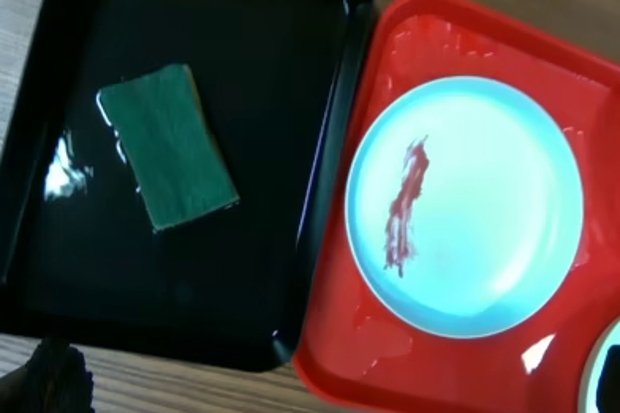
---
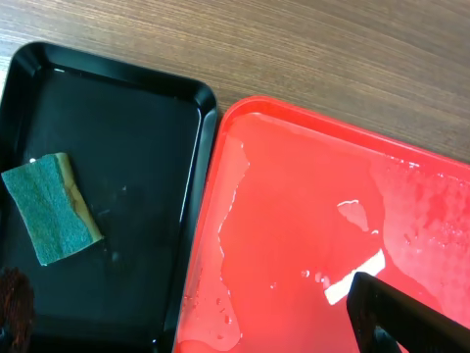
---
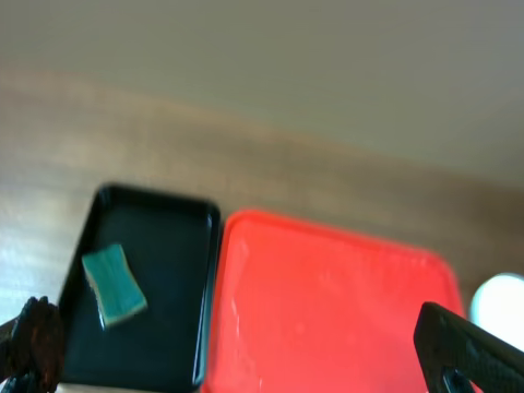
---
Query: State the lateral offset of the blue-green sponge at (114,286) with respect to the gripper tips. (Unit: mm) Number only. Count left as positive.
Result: +160
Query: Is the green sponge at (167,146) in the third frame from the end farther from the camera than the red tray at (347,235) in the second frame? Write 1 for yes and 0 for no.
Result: 0
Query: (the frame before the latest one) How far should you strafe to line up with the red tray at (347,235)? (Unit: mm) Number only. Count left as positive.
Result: -178
